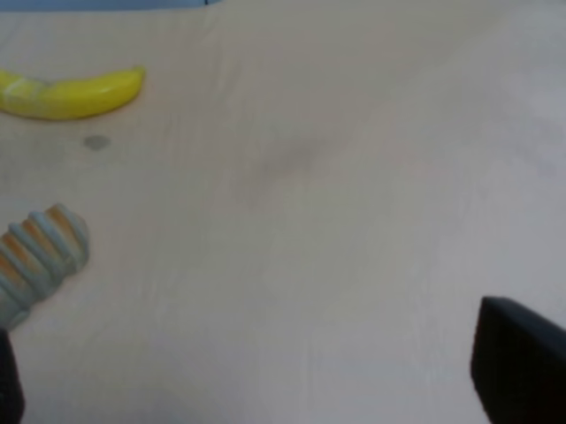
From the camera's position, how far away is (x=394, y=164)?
0.49 metres

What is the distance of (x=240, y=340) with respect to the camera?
15.58 inches

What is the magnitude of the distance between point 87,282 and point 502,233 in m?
0.34

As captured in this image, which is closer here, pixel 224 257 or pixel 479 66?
pixel 224 257

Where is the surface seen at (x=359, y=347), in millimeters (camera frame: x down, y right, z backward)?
(90, 52, -392)

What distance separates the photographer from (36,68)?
0.57m

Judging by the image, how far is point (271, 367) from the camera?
0.38 metres

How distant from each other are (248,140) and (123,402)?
0.25 m

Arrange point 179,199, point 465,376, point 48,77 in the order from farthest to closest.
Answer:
point 48,77, point 179,199, point 465,376

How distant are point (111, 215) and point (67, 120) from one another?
12.8cm

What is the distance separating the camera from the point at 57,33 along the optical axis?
60.1 centimetres

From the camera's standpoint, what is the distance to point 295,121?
0.52m

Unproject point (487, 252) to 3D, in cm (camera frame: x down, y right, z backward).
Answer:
(2.3, 16.0, -43.8)

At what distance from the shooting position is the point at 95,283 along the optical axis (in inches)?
16.66

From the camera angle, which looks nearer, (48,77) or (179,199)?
(179,199)

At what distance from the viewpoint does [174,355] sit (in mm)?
389

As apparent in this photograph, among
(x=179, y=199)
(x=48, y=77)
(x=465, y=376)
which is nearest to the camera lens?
(x=465, y=376)

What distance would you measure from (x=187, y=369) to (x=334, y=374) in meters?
0.10

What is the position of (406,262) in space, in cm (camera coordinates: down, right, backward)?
(3.1, 9.4, -43.2)

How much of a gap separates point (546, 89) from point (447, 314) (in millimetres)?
281

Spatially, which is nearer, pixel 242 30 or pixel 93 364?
pixel 93 364

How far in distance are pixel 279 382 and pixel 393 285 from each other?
11.6 cm

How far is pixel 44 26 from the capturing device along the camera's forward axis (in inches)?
23.95
